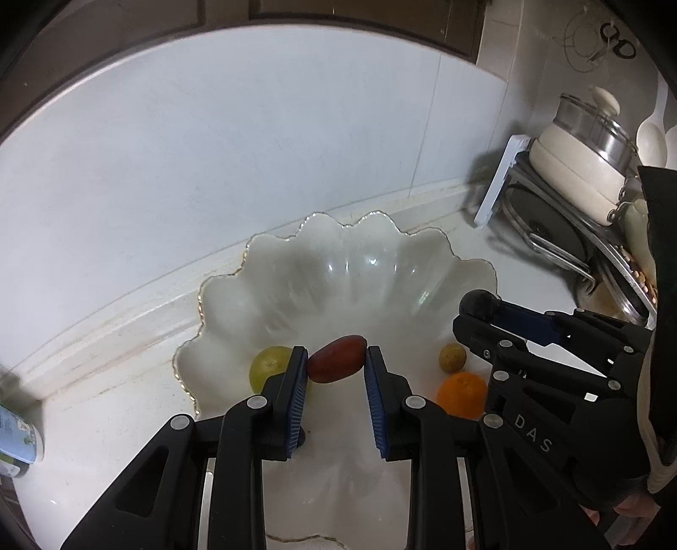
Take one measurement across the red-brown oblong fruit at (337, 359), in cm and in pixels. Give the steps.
True size: about 1.8 cm
Opposite edges: (330, 343), (345, 377)
Size in the image = sqrt((345 - 330)^2 + (377 - 343)^2) = 37 px
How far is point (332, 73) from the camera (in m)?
0.153
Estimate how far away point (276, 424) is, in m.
0.072
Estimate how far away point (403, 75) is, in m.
0.179
